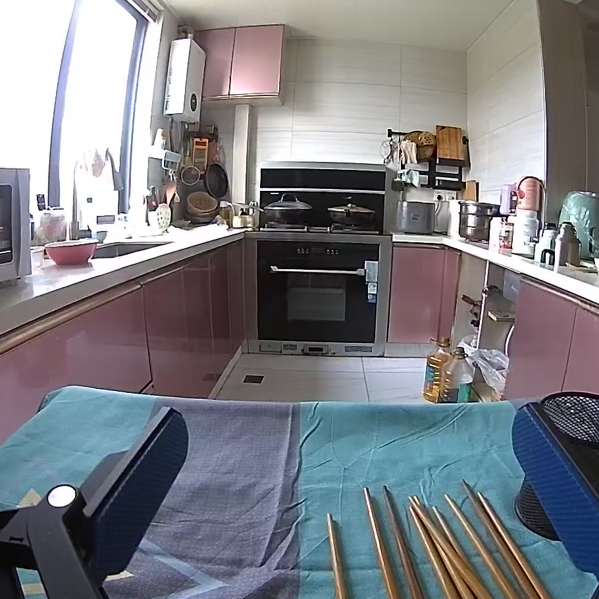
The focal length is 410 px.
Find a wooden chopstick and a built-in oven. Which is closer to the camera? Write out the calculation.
Wooden chopstick: pixel (387, 574), depth: about 22.5 cm
Built-in oven: pixel (321, 289), depth: about 248.4 cm
Depths: 22.5 < 248.4
Answer: wooden chopstick
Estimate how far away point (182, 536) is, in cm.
24.4
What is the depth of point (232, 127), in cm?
271.5
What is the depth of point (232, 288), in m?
2.33
